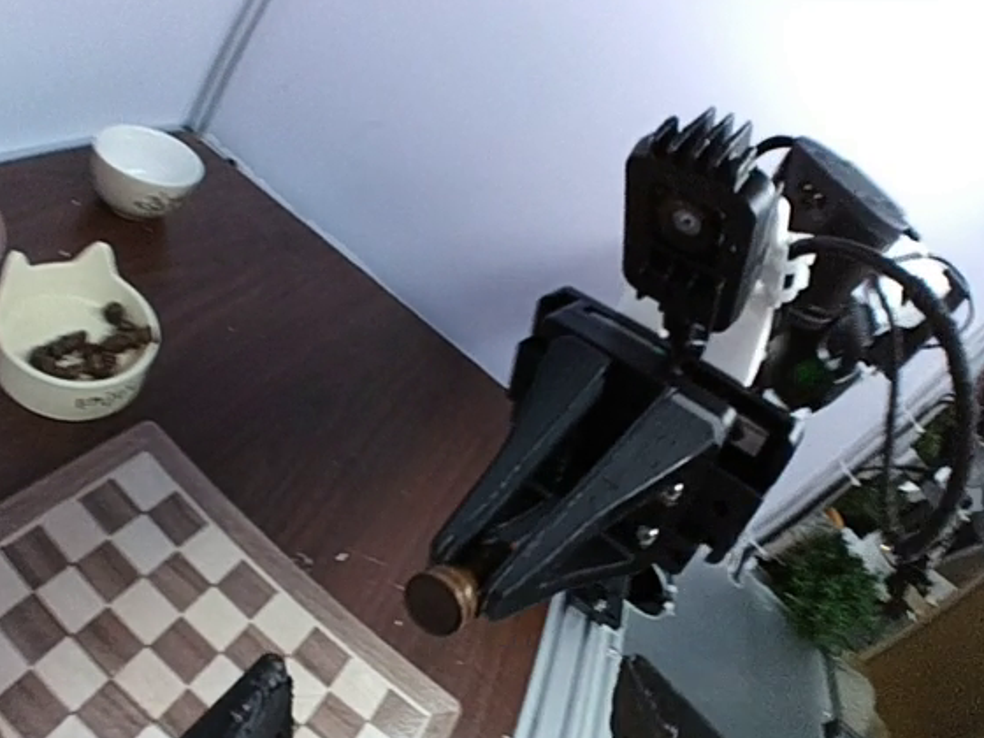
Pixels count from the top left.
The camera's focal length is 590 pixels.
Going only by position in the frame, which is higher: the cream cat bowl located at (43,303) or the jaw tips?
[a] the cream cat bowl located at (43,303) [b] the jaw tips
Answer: a
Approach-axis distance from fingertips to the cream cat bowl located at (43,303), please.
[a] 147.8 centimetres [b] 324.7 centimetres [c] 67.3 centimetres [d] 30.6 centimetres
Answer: d
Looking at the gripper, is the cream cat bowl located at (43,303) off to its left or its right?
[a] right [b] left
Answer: b
